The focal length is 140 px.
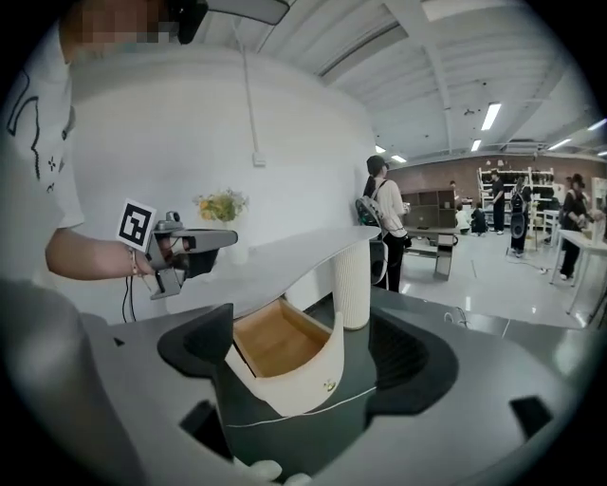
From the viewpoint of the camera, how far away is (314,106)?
1.194m

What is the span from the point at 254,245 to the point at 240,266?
37.7cm

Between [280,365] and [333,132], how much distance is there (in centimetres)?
193.3

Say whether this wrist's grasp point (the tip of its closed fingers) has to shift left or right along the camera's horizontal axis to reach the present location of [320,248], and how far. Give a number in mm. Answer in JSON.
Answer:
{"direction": "right", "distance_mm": 97}

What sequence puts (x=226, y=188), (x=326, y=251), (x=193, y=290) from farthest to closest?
(x=226, y=188), (x=326, y=251), (x=193, y=290)

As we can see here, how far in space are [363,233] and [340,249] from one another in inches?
13.49

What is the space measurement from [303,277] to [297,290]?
0.429 ft

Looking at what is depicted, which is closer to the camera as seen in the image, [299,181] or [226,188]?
[226,188]

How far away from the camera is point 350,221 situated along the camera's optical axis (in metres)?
1.601

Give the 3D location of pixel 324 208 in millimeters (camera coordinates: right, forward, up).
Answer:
(218, 1341, 287)

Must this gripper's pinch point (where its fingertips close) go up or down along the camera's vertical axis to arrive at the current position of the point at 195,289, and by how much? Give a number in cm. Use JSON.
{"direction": "down", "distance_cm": 12.3}

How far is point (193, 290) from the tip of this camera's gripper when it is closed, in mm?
484

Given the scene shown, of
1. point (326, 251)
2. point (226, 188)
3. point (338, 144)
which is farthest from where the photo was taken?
point (338, 144)

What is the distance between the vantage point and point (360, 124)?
5.675 ft

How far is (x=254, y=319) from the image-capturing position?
1.658 ft

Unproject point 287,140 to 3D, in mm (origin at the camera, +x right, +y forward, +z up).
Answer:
(-117, 1051, 807)

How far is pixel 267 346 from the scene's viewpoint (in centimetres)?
43.5

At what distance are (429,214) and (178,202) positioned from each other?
9.827 feet

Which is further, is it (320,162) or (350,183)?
(350,183)

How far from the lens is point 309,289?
4.237 ft

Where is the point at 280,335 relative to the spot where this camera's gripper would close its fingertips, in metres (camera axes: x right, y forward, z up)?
(-0.075, 0.372, -0.316)

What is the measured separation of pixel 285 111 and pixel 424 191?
2292mm

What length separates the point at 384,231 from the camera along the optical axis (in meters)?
1.324

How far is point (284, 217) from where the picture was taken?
108.8cm

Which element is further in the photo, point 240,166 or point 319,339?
point 240,166

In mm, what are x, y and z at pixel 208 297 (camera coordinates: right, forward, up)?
(-276, 360, -174)

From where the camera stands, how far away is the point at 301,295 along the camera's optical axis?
1.237 m
